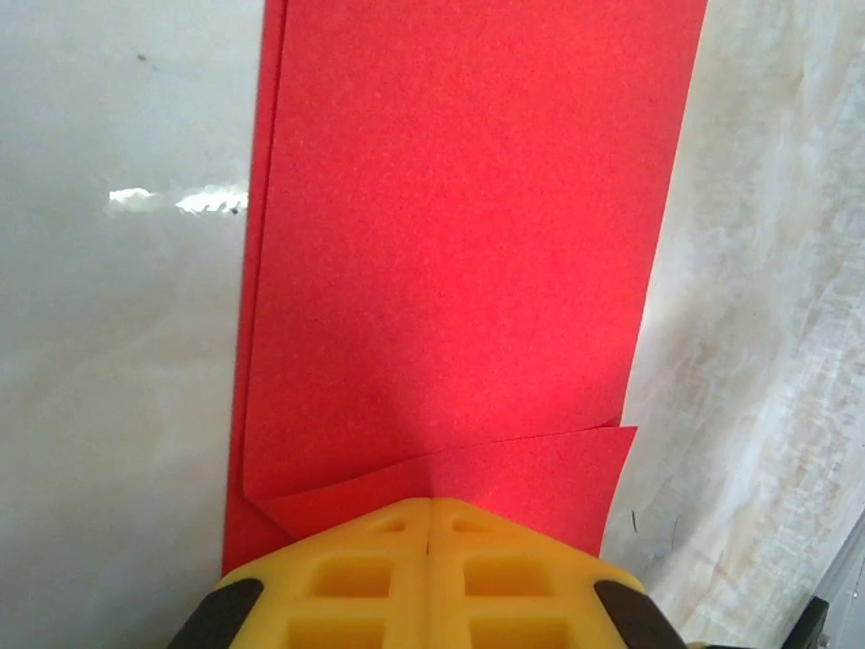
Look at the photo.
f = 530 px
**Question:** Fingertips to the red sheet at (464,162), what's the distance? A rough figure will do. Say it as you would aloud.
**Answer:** Six centimetres.

